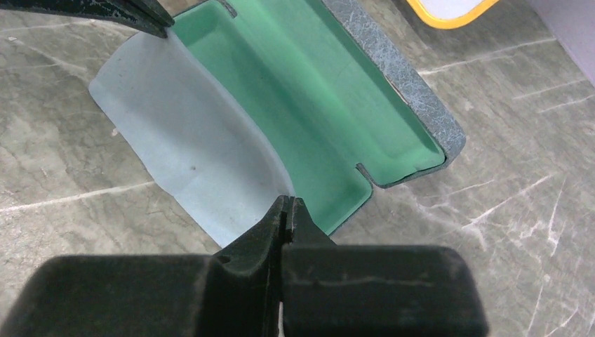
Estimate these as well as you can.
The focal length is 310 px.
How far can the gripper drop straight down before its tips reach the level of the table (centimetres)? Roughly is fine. About 4 cm.
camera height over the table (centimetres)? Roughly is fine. About 19 cm.
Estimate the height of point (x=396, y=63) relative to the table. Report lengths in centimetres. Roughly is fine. About 8 cm.
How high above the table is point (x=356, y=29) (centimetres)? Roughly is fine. About 8 cm.
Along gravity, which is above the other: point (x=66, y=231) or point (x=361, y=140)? Point (x=361, y=140).
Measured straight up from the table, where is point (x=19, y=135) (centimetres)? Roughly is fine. About 0 cm.
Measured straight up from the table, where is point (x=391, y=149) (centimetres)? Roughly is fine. About 4 cm.
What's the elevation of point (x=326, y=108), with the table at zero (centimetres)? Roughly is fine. About 2 cm.
